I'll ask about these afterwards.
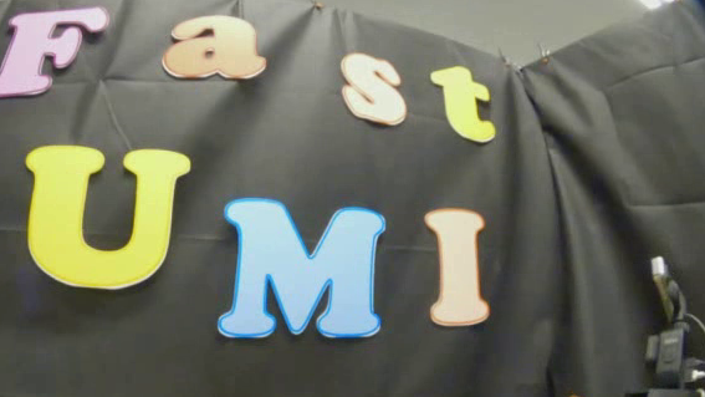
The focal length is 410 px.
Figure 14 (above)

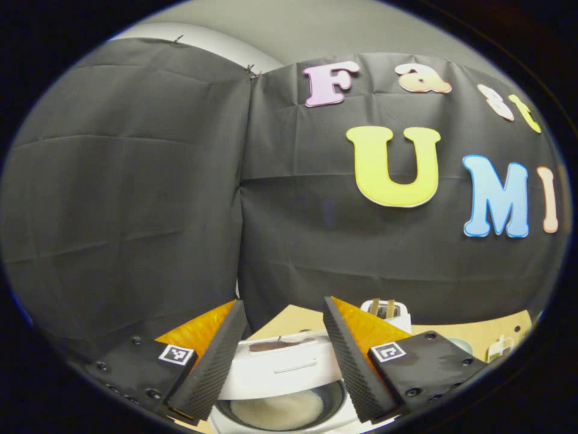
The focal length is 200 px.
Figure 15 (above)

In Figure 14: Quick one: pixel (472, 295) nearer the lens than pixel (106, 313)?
No

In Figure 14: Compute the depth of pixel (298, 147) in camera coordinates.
Approx. 846mm

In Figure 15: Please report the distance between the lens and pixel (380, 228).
Approx. 599mm

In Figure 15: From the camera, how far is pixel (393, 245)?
Approx. 576mm

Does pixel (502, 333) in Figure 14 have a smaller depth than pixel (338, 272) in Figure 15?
No

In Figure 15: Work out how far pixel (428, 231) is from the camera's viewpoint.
Approx. 508mm

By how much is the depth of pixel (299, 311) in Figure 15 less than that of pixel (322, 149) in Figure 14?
177mm

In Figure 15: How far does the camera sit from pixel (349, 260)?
Approx. 655mm

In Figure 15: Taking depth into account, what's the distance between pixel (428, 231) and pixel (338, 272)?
Approx. 369mm

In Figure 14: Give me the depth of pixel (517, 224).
Approx. 1062mm

